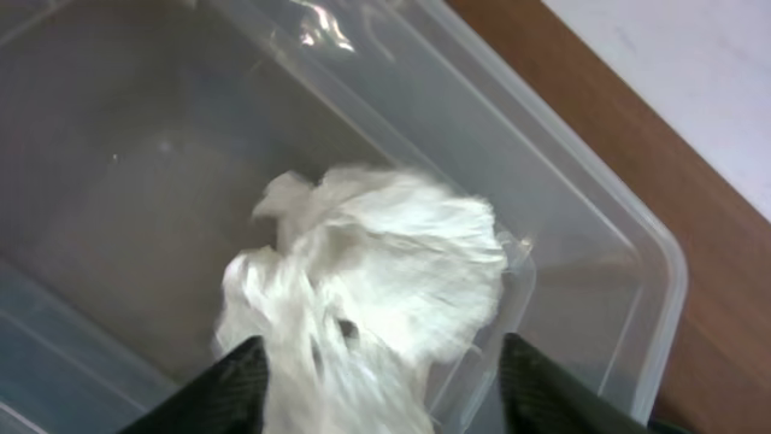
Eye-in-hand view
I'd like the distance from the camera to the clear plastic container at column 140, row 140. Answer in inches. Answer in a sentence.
That's 7.9 inches.
